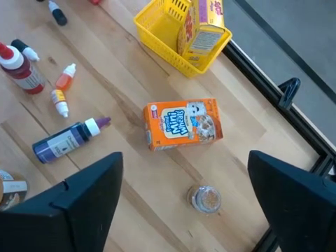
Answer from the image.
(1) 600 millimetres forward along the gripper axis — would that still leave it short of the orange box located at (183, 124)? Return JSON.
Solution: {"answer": false}
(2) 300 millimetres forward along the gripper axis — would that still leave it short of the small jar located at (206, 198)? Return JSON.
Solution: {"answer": false}
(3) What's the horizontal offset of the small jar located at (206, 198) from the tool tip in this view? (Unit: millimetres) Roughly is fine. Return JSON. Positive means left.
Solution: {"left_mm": -43}
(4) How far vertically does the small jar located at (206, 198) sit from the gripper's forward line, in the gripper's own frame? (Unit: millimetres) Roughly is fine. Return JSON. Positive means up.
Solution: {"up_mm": -166}
